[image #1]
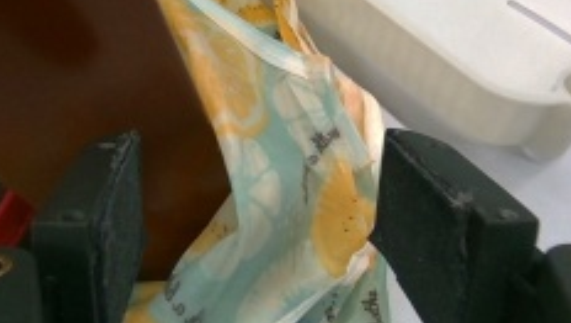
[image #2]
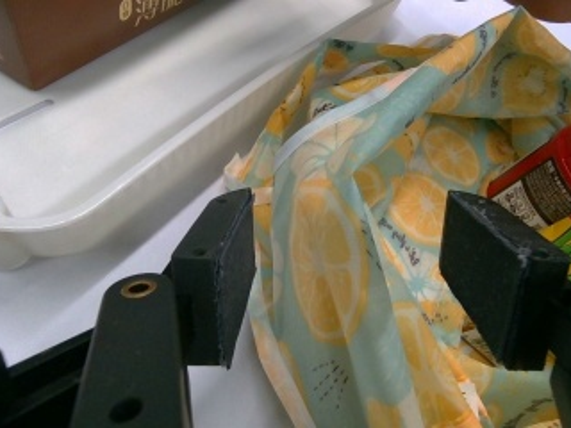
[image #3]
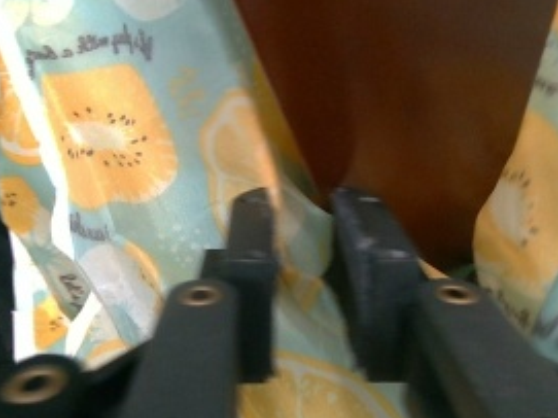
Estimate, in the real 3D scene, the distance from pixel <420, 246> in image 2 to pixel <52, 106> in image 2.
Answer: 7.8 inches
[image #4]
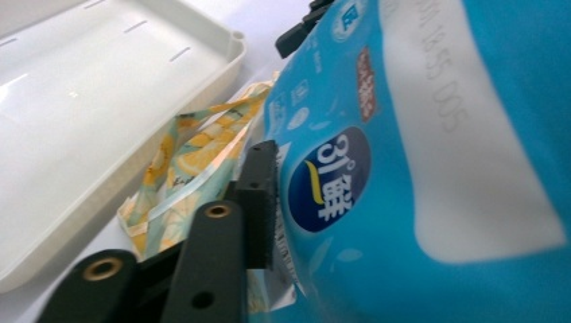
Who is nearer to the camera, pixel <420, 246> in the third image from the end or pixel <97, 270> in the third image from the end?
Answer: pixel <97, 270> in the third image from the end
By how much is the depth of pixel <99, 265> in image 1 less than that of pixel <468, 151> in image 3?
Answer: 2.3 inches
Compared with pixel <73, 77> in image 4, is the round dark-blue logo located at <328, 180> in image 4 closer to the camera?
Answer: yes
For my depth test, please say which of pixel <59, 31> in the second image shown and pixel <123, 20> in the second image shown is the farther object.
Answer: pixel <123, 20> in the second image shown
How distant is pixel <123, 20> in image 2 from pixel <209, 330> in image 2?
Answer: 7.4 inches
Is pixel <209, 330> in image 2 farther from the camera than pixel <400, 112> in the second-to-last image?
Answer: no
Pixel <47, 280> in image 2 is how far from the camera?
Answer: 6.1 inches
